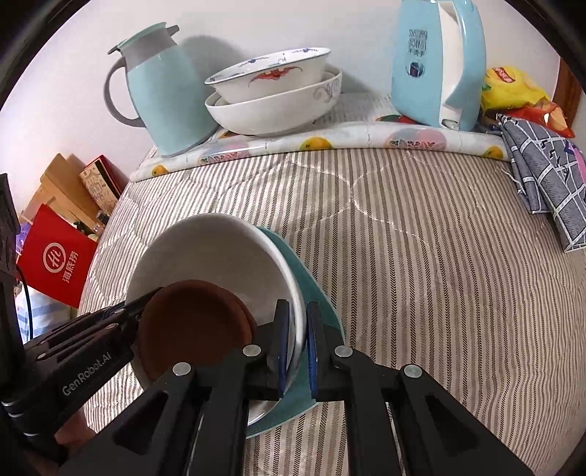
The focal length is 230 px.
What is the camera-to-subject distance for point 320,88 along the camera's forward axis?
0.20m

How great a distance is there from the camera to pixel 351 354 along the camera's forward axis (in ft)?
0.25

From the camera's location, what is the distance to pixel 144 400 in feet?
0.16

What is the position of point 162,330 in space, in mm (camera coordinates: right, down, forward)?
(-84, 50, 115)

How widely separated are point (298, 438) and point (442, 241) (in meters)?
0.21

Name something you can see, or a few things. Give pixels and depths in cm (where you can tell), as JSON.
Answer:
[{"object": "brown dish", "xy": [190, 322], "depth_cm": 12.5}, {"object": "red bag", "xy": [55, 256]}, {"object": "checked cloth", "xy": [542, 172]}, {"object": "white bowl", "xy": [205, 249], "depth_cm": 14.5}, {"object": "teal plate", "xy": [311, 293]}]

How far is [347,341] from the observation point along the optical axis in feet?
0.51

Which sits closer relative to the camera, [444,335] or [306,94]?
[444,335]

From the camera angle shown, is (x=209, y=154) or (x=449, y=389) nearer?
(x=449, y=389)

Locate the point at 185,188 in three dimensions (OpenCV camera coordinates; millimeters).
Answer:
(-157, -86, 279)

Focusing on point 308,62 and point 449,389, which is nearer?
point 449,389

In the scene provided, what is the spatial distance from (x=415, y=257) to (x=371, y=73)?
0.36 m

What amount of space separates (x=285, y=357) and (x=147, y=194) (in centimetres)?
34.6

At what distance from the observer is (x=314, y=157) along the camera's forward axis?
0.25 metres

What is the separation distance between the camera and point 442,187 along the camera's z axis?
0.20 m

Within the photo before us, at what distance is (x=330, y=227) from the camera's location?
0.20 meters

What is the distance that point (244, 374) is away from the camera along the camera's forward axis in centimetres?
6.6

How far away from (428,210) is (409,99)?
0.18 meters
